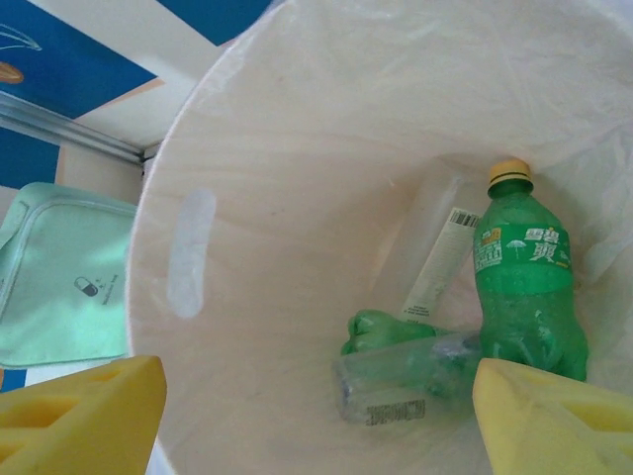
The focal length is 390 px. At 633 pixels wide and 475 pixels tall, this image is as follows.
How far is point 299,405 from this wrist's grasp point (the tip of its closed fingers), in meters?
0.201

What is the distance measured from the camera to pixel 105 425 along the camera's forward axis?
2.74 inches

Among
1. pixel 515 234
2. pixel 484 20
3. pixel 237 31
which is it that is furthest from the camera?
pixel 237 31

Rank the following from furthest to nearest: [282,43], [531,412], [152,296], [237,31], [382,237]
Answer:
1. [237,31]
2. [382,237]
3. [152,296]
4. [282,43]
5. [531,412]

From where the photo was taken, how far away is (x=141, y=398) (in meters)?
0.083

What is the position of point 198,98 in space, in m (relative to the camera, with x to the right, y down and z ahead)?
(-0.068, -0.082, 0.228)

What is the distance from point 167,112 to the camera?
2.200ft

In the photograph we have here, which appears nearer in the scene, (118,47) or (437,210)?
(437,210)

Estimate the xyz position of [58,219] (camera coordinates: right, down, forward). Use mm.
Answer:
(-345, -25, 520)

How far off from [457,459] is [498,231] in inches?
5.91

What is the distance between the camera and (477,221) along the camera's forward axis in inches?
13.09

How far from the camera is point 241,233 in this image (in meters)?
0.295

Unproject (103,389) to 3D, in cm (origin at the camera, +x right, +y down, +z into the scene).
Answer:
(-4.0, 2.9, 7.3)

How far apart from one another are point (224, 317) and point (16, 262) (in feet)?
1.292

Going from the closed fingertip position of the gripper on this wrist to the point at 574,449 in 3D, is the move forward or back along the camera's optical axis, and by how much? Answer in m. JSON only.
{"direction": "back", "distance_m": 0.034}

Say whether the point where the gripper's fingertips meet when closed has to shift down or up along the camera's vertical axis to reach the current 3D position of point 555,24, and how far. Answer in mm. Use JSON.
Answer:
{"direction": "up", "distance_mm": 112}

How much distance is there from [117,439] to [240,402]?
0.603 feet

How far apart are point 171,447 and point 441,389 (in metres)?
0.186

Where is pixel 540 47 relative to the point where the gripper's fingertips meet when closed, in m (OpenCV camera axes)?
(0.093, -0.113, 0.067)

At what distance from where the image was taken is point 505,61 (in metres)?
0.189

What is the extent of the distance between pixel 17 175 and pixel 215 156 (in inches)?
23.59

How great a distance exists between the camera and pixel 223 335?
269mm

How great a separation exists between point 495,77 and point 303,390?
24.1 cm

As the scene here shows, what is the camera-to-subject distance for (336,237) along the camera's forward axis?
0.382m

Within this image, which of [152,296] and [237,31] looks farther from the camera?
[237,31]

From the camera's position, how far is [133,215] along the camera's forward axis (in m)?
0.602

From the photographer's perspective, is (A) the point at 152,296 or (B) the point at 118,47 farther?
(B) the point at 118,47
